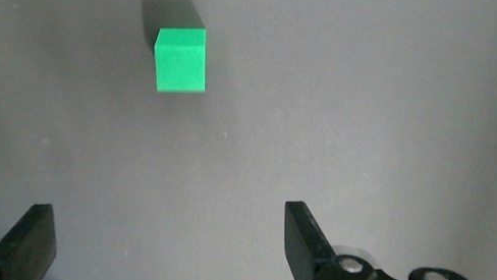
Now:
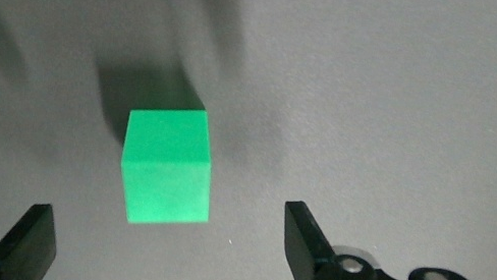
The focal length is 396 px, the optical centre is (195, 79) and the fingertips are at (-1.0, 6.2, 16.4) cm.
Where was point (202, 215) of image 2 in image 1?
[201, 84]
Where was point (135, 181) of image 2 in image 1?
[162, 60]
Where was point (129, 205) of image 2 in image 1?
[158, 77]
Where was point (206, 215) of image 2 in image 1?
[203, 85]
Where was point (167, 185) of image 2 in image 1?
[181, 63]
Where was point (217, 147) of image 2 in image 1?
[213, 55]
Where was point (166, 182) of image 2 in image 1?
[180, 61]
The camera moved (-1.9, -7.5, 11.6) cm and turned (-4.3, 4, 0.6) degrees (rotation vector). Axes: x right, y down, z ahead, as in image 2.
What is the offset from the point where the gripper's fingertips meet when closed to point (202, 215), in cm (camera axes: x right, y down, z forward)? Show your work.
In image 1: (201, 84)
Lens distortion: small
With the camera's turn undone = (201, 84) rotated by (4.3, -4, -0.6) degrees = (173, 54)
Disparity in y = 54 - 215 = -161 px
Pixels from centre = 54 - 79 = -25 px
Depth = (focal length · move down - pixels from centre · move ahead) / disparity = (396 · (-7.5) - (-25) · 11.6) / (-161) = (-2970 - (-290)) / (-161) = -2680 / (-161) = 16.6 cm
Right of the camera = (x - centre x) · depth / focal length = (202 - 195) · 16.6 / 396 = 0.3 cm
Down from the camera = (y - centre y) · depth / focal length = (215 - 79) · 16.6 / 396 = 5.7 cm
Offset = (right, down, depth) - fingertips = (0.3, 5.7, 16.6) - (-1.0, 6.2, 16.4) = (1.3, -0.5, 0.2) cm
Between the fingers? yes
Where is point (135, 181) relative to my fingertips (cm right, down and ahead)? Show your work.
In image 1: (162, 60)
Lens distortion: small
With the camera's turn undone = (162, 60) rotated by (4.3, -4, -0.6) degrees = (133, 30)
Disparity in y = 30 - 181 = -151 px
Pixels from centre = 30 - 79 = -49 px
Depth = (focal length · move down - pixels from centre · move ahead) / disparity = (396 · (-7.5) - (-49) · 11.6) / (-151) = (-2970 - (-568.4)) / (-151) = -2401.6 / (-151) = 15.9 cm
Right of the camera = (x - centre x) · depth / focal length = (135 - 195) · 15.9 / 396 = -2.4 cm
Down from the camera = (y - centre y) · depth / focal length = (181 - 79) · 15.9 / 396 = 4.1 cm
Offset = (right, down, depth) - fingertips = (-2.4, 4.1, 15.9) - (-1.0, 6.2, 16.4) = (-1.4, -2.1, -0.5) cm
Between the fingers? no
